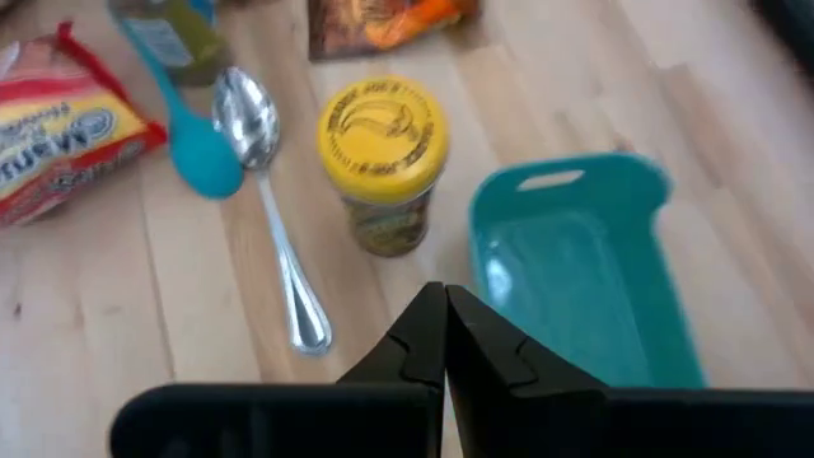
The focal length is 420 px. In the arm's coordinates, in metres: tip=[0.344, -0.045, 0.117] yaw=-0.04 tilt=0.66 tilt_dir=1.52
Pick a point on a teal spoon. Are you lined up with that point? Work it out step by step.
Teal spoon: at (205, 158)
Where the gripper would land if it went straight down: (422, 332)
Gap right in the picture ≈ -0.132 m
Gap up in the picture ≈ 0.101 m
Picture right, in the arm's axes = (cos(yaw), sin(yaw)) = (cos(-0.04), sin(-0.04)) = (0.999, -0.040)
Picture up, in the arm's axes = (-sin(yaw), cos(yaw)) = (0.040, 0.999)
Move = gap right · picture right + gap up · picture up = -0.132 · (0.999, -0.040) + 0.101 · (0.040, 0.999) = (-0.128, 0.106) m
Goal = tip + move = (0.344, -0.045) + (-0.128, 0.106) = (0.216, 0.061) m
Length of the move = √((-0.128)² + 0.106²) = 0.166 m
Lined up (within 0.02 m)? 0.166 ≥ 0.02, so no
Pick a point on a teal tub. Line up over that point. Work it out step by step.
Teal tub: at (572, 277)
Where the gripper would land if it went straight down: (422, 332)
Gap right in the picture ≈ 0.090 m
Gap up in the picture ≈ 0.032 m
Picture right, in the arm's axes = (cos(yaw), sin(yaw)) = (cos(-0.04), sin(-0.04)) = (0.999, -0.040)
Picture up, in the arm's axes = (-sin(yaw), cos(yaw)) = (0.040, 0.999)
Move = gap right · picture right + gap up · picture up = 0.090 · (0.999, -0.040) + 0.032 · (0.040, 0.999) = (0.091, 0.028) m
Goal = tip + move = (0.344, -0.045) + (0.091, 0.028) = (0.435, -0.017) m
Length of the move = √(0.091² + 0.028²) = 0.095 m
Lined up before moving (within 0.02 m)? 0.095 ≥ 0.02, so no
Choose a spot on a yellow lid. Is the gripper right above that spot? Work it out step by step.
Yellow lid: at (383, 134)
Where the gripper would land if it went straight down: (422, 332)
Gap right in the picture ≈ -0.020 m
Gap up in the picture ≈ 0.062 m
Picture right, in the arm's axes = (cos(yaw), sin(yaw)) = (cos(-0.04), sin(-0.04)) = (0.999, -0.040)
Picture up, in the arm's axes = (-sin(yaw), cos(yaw)) = (0.040, 0.999)
Move = gap right · picture right + gap up · picture up = -0.020 · (0.999, -0.040) + 0.062 · (0.040, 0.999) = (-0.018, 0.063) m
Goal = tip + move = (0.344, -0.045) + (-0.018, 0.063) = (0.326, 0.018) m
Length of the move = √((-0.018)² + 0.063²) = 0.066 m
Lined up (within 0.02 m)? 0.066 ≥ 0.02, so no
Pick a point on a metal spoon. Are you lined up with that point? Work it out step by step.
Metal spoon: at (244, 110)
Where the gripper would land if it went straight down: (422, 332)
Gap right in the picture ≈ -0.109 m
Gap up in the picture ≈ 0.129 m
Picture right, in the arm's axes = (cos(yaw), sin(yaw)) = (cos(-0.04), sin(-0.04)) = (0.999, -0.040)
Picture up, in the arm's axes = (-sin(yaw), cos(yaw)) = (0.040, 0.999)
Move = gap right · picture right + gap up · picture up = -0.109 · (0.999, -0.040) + 0.129 · (0.040, 0.999) = (-0.104, 0.133) m
Goal = tip + move = (0.344, -0.045) + (-0.104, 0.133) = (0.240, 0.088) m
Length of the move = √((-0.104)² + 0.133²) = 0.169 m
Lined up (within 0.02 m)? 0.169 ≥ 0.02, so no
